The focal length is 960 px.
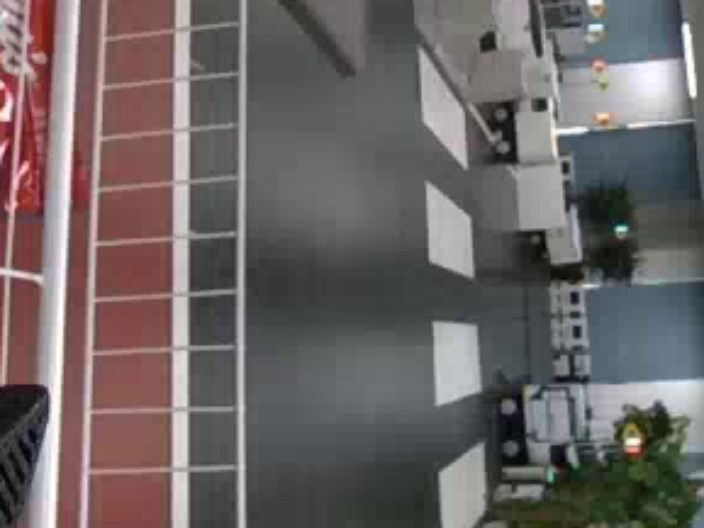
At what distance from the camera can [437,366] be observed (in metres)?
5.659

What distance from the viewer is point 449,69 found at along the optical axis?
630.9 centimetres

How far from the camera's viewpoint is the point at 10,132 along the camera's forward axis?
0.474 meters

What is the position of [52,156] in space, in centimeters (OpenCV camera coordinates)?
(-14.7, -5.4, 48.2)

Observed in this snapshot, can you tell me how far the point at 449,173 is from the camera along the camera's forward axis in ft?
20.726

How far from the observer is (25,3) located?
47.6 cm

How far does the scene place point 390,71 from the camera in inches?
203.87

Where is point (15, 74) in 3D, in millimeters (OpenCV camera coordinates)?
(-164, -94, 474)

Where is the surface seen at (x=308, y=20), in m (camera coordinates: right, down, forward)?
(-0.069, -0.386, 1.495)

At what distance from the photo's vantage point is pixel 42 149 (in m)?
0.490

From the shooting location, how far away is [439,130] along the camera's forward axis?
6159 millimetres

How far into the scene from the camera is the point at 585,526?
271.55 inches
